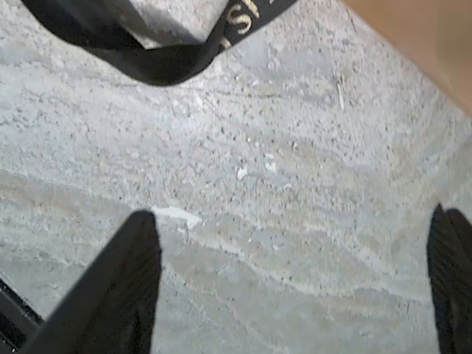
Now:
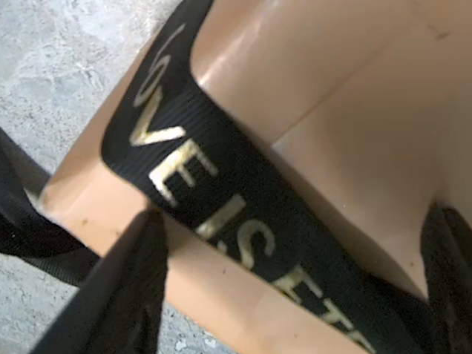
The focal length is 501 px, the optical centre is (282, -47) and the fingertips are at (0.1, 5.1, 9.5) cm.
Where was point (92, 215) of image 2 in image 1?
out of view
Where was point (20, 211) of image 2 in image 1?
[95, 16]
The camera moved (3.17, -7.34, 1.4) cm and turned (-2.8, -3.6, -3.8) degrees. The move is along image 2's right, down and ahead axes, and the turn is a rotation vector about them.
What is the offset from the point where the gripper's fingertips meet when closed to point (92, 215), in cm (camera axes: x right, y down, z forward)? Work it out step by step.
Match in image 1: out of view, so can't triangulate
Depth by eye ~ 9.3 cm
Right of the camera ~ -3.6 cm
Down from the camera ~ 4.6 cm
Offset = (right, down, depth) - fingertips = (-3.6, 4.6, 9.3) - (0.1, 5.1, 9.5) = (-3.7, -0.5, -0.2) cm
Would closing now pinch that exact spot? maybe
